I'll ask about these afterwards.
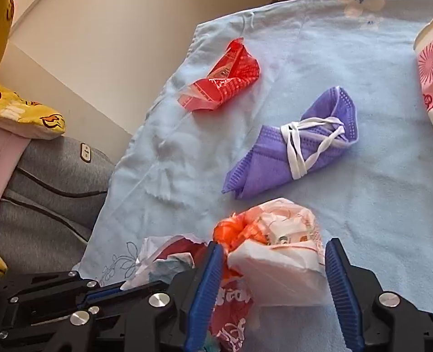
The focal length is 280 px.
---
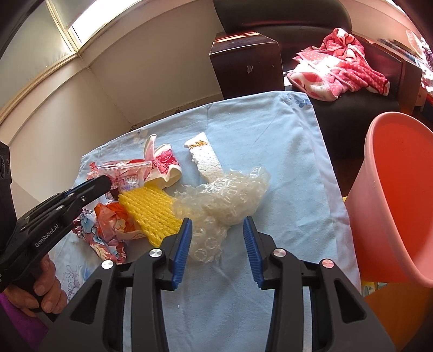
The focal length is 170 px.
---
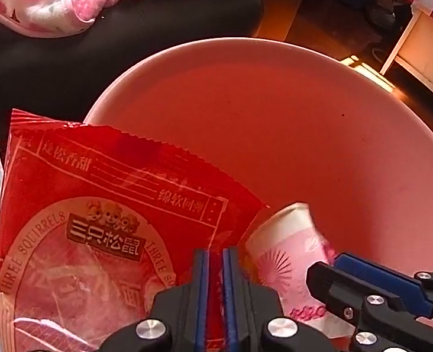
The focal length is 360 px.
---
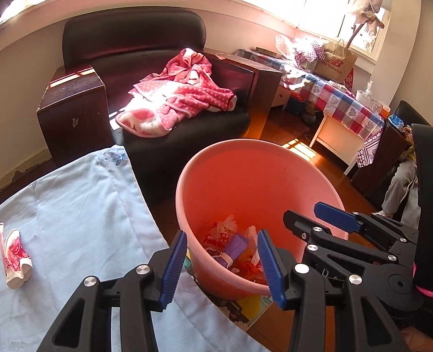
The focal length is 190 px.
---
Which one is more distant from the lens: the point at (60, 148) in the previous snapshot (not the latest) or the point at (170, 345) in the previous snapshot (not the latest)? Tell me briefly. The point at (60, 148) in the previous snapshot (not the latest) is further.
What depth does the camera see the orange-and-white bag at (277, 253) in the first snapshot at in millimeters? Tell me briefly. 113 millimetres from the camera.
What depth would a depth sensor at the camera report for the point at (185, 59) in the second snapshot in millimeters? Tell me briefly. The point at (185, 59) in the second snapshot sits about 894 millimetres away.
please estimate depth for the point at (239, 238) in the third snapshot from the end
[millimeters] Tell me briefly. 149 millimetres or so.
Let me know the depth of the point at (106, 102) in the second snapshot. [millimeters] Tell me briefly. The camera is 1005 millimetres from the point at (106, 102) in the second snapshot.
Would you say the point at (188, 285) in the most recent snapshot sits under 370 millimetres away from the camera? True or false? True.
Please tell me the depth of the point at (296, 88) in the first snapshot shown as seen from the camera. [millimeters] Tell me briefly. Approximately 212 millimetres.
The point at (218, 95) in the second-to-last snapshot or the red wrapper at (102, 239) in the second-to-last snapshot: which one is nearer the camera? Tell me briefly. The red wrapper at (102, 239) in the second-to-last snapshot.
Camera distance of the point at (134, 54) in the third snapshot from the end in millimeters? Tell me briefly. I'd estimate 790 millimetres.
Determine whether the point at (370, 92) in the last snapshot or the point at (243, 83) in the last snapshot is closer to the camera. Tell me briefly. Should be the point at (243, 83) in the last snapshot.
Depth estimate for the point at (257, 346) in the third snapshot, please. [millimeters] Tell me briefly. I'd estimate 76 millimetres.
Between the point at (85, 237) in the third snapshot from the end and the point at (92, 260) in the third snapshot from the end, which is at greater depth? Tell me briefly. The point at (92, 260) in the third snapshot from the end sits farther back.
